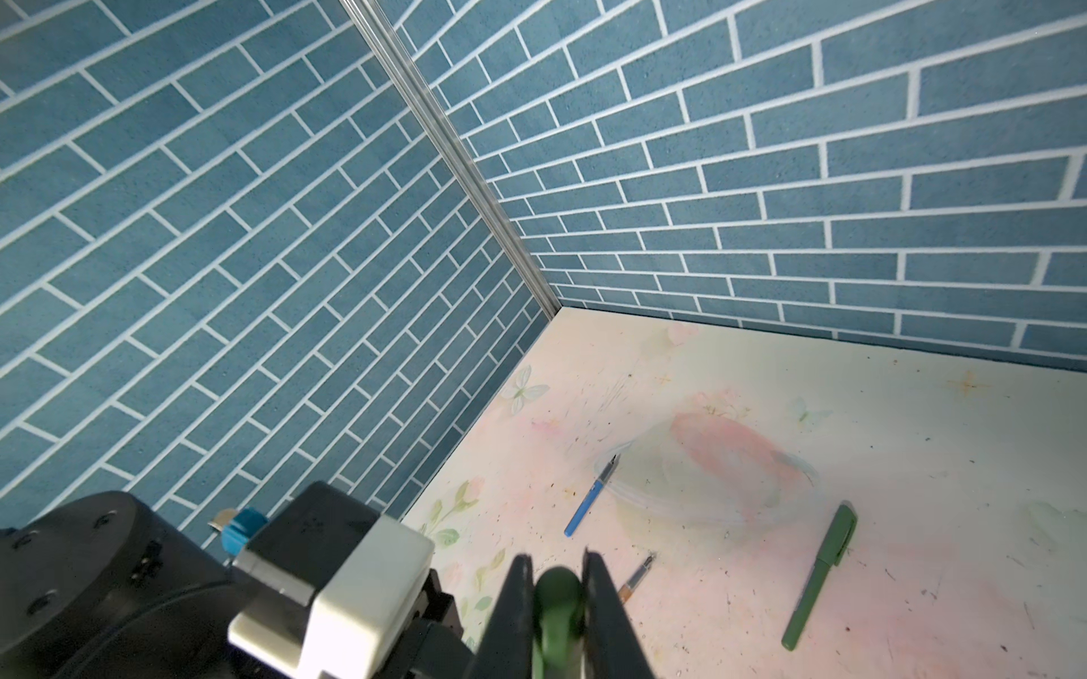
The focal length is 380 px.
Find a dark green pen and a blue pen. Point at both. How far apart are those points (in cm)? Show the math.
Dark green pen: pixel (839, 531), depth ≈ 37.0 cm
Blue pen: pixel (609, 468), depth ≈ 54.9 cm
Difference in the image plane ≈ 19.7 cm
Depth difference = 54.9 - 37.0 = 17.9 cm
Straight-line distance = √(difference in the image plane² + depth difference²) = √(19.7² + 17.9²) = 26.6 cm
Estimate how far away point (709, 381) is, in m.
0.561
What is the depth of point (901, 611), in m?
0.323
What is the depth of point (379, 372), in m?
0.686
